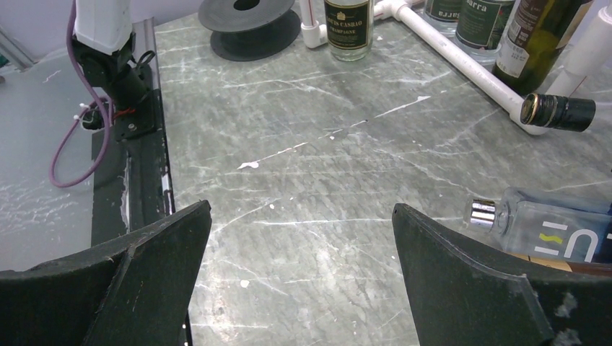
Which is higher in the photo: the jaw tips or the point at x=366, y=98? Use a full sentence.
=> The point at x=366, y=98 is higher in the photo.
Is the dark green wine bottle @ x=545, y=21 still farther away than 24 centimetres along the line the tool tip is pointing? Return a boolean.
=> true
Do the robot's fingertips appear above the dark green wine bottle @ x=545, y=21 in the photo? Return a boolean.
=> False.
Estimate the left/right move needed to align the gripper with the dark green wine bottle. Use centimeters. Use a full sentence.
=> The lateral shift required before the jaws line up with the dark green wine bottle is 30 centimetres right.
